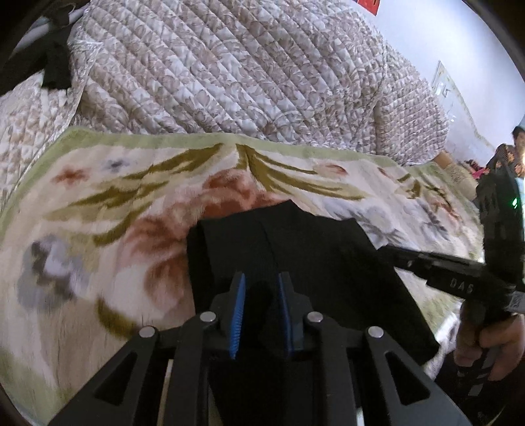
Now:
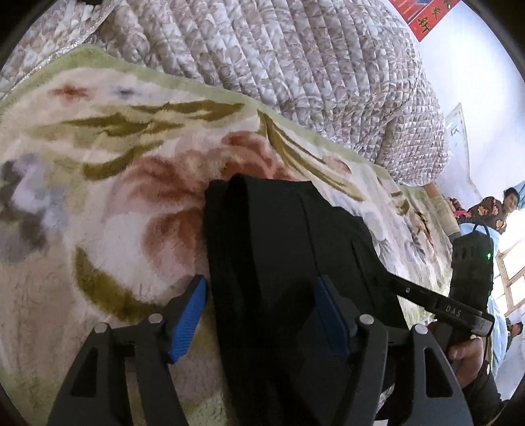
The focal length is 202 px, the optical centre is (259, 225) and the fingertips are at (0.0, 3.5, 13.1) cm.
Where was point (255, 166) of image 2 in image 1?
[231, 202]
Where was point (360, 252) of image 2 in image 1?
[349, 254]
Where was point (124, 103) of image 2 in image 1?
[115, 177]
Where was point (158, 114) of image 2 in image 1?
[145, 178]
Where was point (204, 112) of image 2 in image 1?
[186, 164]
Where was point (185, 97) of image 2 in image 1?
[167, 153]
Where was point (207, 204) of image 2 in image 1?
[188, 247]
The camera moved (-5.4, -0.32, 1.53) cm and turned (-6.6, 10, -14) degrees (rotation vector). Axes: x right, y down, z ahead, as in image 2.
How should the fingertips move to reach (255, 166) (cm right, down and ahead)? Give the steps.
Same point in image 1: (231, 202)
Lens distortion: small
Without the rotation = (231, 202) rotated by (6.6, -10, 14) degrees = (203, 166)
Disparity in x = 203 - 255 = -52 px
Pixels from centre = 203 - 259 = -56 px
Depth = (focal length · move right - pixels from centre · move ahead) / disparity = (202 · (-5.4) - (-56) · 1.53) / (-52) = (-1090.8 - (-85.68)) / (-52) = -1005.12 / (-52) = 19.3 cm
Right of the camera = (x - centre x) · depth / focal length = (255 - 259) · 19.3 / 202 = -0.4 cm
Down from the camera = (y - centre y) · depth / focal length = (166 - 225) · 19.3 / 202 = -5.6 cm
From the fingertips = (right, down, depth) - fingertips = (-0.4, -5.6, 19.3) - (0.0, 3.5, 13.1) = (-0.4, -9.1, 6.2) cm
Between the fingers? no
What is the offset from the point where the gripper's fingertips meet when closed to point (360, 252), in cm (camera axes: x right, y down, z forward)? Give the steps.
Same point in image 1: (349, 254)
Lens distortion: too large to triangulate
Depth by eye ≈ 17.4 cm
Right of the camera ≈ 9.6 cm
Down from the camera ≈ 2.6 cm
From the fingertips = (right, down, depth) - fingertips = (9.6, 2.6, 17.4) - (0.0, 3.5, 13.1) = (9.6, -0.9, 4.3) cm
Between the fingers? no
